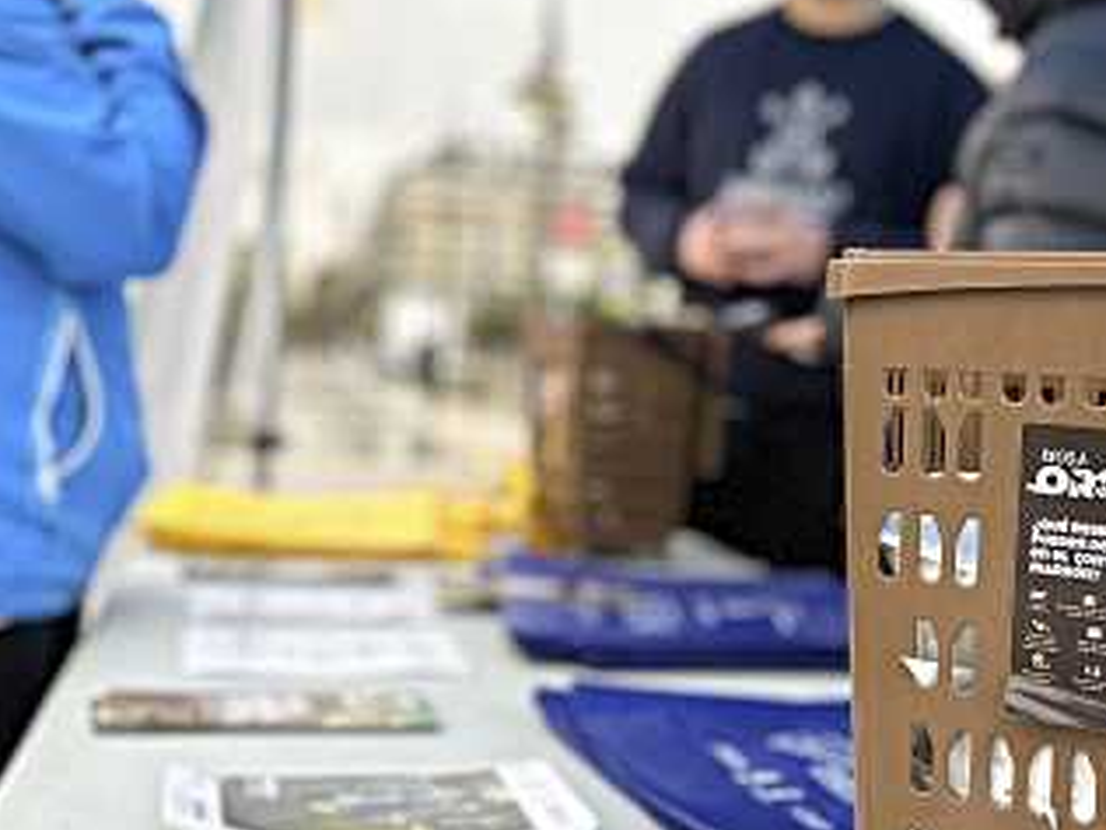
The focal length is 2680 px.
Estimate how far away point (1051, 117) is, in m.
2.169
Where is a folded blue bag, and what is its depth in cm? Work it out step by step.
Position in the image: (680, 621)
Edges: (505, 614), (848, 625)
Apparent size = sqrt((848 - 505)**2 + (625 - 614)**2) = 343 px
Real size ~ 32.7 cm
Distance from the camera = focal length * real size / apparent size = 2680 * 32.7 / 343 = 255.5 cm
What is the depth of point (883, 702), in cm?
159.0
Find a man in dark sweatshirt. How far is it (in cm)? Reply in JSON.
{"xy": [799, 169], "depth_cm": 340.1}
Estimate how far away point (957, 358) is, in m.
1.569
